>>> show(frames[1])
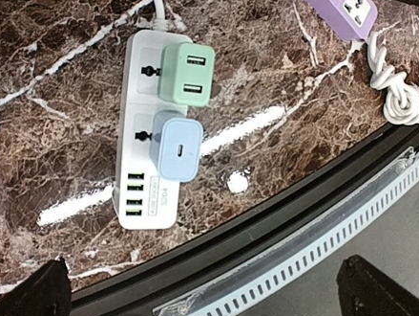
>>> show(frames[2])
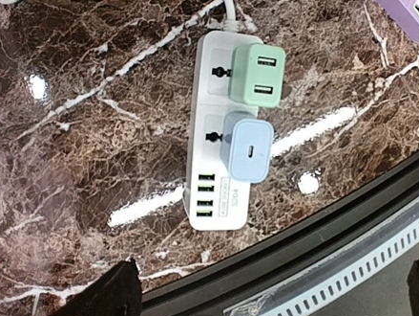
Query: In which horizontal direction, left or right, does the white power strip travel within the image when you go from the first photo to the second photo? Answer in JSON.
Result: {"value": "right"}
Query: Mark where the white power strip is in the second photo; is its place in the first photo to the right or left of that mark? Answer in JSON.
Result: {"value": "left"}
